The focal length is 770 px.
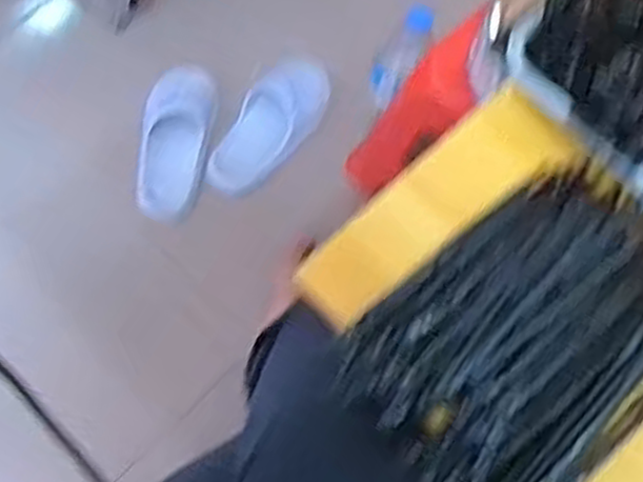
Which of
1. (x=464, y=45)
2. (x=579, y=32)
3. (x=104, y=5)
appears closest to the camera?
(x=579, y=32)

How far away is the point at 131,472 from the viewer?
1.017 meters

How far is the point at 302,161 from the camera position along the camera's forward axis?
1072 millimetres

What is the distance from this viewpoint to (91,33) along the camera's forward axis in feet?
3.535

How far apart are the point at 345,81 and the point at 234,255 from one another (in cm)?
32.0

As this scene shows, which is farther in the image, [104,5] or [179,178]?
[104,5]

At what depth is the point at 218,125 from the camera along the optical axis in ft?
3.453

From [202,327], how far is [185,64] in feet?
1.271

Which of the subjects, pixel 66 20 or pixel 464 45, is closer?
pixel 464 45

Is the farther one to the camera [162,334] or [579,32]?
[162,334]

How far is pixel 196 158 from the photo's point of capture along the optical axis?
103.9 cm

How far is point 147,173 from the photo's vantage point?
3.342ft

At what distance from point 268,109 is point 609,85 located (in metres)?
0.598

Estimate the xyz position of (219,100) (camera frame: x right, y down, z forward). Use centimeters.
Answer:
(-14.3, -19.7, 105.5)

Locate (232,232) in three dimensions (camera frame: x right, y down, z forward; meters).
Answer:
(-0.125, -0.013, 1.058)

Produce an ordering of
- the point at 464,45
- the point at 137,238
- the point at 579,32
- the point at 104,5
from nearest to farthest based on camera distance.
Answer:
the point at 579,32
the point at 464,45
the point at 137,238
the point at 104,5

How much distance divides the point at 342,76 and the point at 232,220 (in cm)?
28.8

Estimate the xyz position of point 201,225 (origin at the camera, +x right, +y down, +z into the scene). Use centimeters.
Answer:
(-16.5, -2.2, 104.6)

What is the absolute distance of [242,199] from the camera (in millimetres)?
1059

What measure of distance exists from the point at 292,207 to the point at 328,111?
14.8 centimetres

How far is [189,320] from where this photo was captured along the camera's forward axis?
3.445 ft

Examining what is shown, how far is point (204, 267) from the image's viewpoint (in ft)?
3.447

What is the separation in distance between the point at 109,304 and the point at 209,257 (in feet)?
0.485
